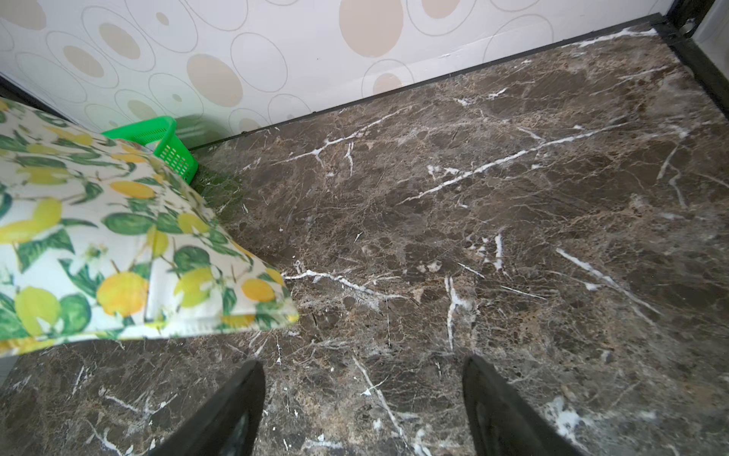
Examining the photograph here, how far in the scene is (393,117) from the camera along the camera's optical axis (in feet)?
1.419

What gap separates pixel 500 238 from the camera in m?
0.287

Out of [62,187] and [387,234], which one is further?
[387,234]

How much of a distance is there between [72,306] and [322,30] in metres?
0.464

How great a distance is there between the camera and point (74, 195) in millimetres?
153

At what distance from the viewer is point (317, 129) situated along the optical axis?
49.1cm

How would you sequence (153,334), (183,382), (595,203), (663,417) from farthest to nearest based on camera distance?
1. (183,382)
2. (595,203)
3. (663,417)
4. (153,334)

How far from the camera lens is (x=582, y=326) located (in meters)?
0.229

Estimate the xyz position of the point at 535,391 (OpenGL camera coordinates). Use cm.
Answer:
(14.8, -13.4, -22.0)

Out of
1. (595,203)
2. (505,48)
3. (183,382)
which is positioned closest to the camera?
(595,203)

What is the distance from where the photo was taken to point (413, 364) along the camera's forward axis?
26.1cm

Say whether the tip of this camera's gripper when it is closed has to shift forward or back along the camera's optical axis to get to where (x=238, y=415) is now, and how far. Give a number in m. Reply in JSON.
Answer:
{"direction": "back", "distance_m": 0.018}

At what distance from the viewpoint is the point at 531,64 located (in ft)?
1.248

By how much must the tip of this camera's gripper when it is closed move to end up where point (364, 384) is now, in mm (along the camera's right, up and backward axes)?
(1, -105, -174)

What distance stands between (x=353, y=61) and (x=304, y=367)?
0.471 meters

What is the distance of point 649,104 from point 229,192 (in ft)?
2.076

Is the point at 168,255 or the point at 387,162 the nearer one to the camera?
the point at 168,255

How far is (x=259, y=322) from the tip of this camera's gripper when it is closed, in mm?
104

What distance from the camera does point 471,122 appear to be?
14.66 inches

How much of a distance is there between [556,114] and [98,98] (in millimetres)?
888

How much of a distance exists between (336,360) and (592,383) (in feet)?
0.772

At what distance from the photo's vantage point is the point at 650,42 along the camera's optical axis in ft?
1.079

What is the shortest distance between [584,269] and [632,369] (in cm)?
8.1

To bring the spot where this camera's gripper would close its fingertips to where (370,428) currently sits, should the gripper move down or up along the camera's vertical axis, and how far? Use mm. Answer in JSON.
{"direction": "down", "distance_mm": 134}

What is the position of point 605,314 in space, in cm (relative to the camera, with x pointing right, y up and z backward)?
(21.4, -7.3, -22.7)

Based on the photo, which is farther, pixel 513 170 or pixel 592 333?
pixel 513 170

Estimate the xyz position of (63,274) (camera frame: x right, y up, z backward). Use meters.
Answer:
(-0.160, -0.024, -0.135)
